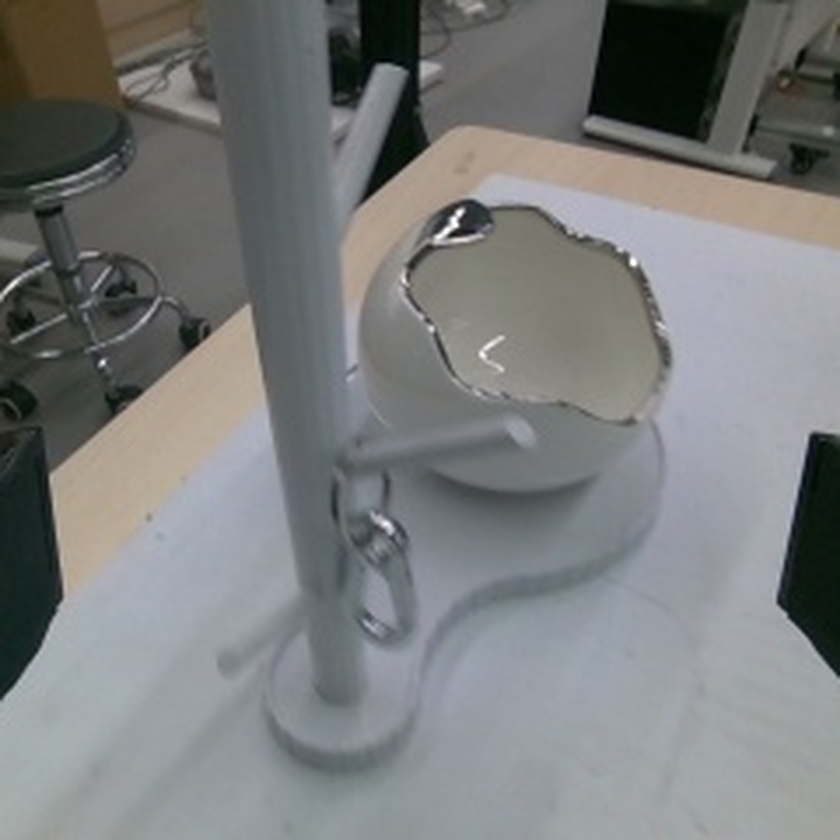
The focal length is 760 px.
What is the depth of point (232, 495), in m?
0.36
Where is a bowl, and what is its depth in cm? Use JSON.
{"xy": [509, 320], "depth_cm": 35.9}
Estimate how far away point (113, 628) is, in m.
0.31
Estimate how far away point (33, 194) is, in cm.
104.6
